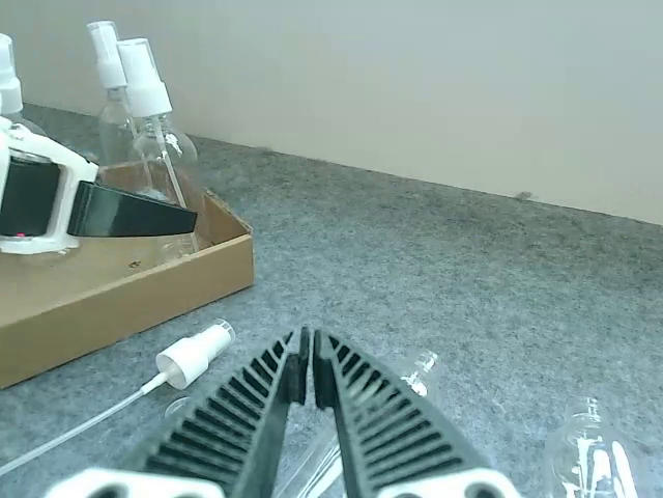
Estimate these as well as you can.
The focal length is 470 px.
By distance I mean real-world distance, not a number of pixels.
| dist point (259, 385) to point (252, 165) | 39 centimeters. |
| distance from point (322, 78) to point (312, 126) | 5 centimeters. |
| point (252, 165) depth estimate | 47 centimeters. |
| estimated depth of point (488, 372) | 27 centimeters. |
| point (259, 385) observed depth | 10 centimeters. |
| camera depth of point (312, 126) | 47 centimeters. |
| estimated depth of point (605, 205) | 41 centimeters. |
